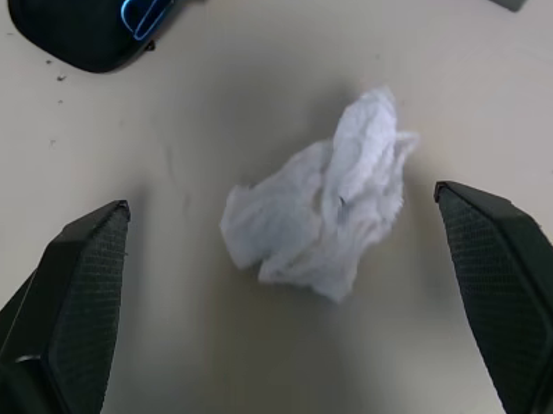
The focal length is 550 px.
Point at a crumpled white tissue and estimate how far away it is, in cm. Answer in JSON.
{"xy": [325, 206], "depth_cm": 14.5}
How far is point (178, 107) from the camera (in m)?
0.17
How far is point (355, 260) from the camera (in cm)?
14.3
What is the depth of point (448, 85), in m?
0.16
